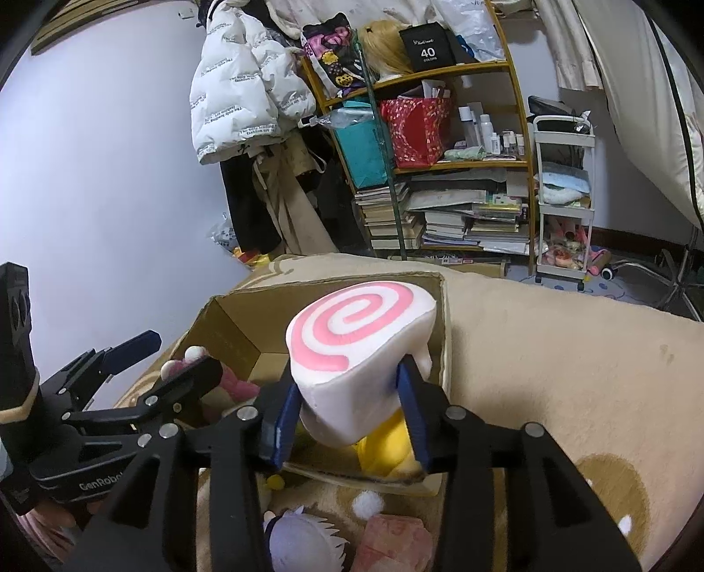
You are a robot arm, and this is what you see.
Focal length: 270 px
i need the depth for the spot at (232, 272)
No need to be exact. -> 128 cm.
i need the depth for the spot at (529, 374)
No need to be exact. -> 21 cm.
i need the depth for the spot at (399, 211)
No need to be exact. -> 94 cm.
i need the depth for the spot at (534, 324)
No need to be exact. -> 25 cm.
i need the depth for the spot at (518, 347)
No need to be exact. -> 24 cm.
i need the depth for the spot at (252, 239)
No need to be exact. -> 109 cm.
